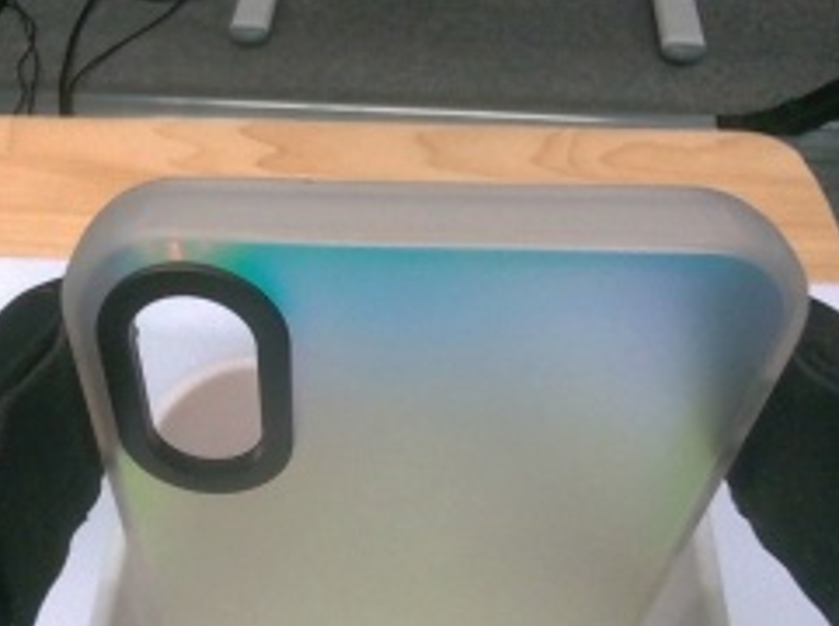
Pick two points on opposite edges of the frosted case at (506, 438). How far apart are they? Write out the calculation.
True size ≈ 6.5 cm
Opposite edges: (99, 438), (743, 438)
Size in pixels = 743 - 99 = 644 px
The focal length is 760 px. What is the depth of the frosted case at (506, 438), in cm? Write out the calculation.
Depth = focal length * true size / size in pixels = 760 * 6.5 / 644 = 7.7 cm
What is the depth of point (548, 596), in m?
0.090
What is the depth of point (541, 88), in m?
1.291
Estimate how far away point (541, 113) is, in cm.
125.8
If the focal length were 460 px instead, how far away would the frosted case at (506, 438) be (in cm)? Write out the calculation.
Depth = focal length * true size / size in pixels = 460 * 6.5 / 644 = 4.6 cm
